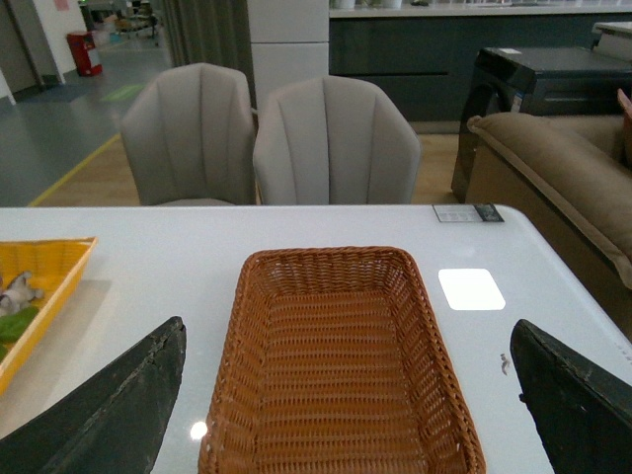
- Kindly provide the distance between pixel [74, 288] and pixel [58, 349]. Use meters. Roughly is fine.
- Around 0.11 meters
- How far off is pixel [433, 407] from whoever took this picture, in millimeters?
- Around 400 millimeters
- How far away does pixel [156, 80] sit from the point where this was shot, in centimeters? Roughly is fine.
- Around 129 centimeters
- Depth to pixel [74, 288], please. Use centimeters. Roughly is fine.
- Around 60 centimeters
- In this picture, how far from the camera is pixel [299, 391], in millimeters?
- Around 447 millimeters
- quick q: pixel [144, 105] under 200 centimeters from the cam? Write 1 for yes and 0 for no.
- 1
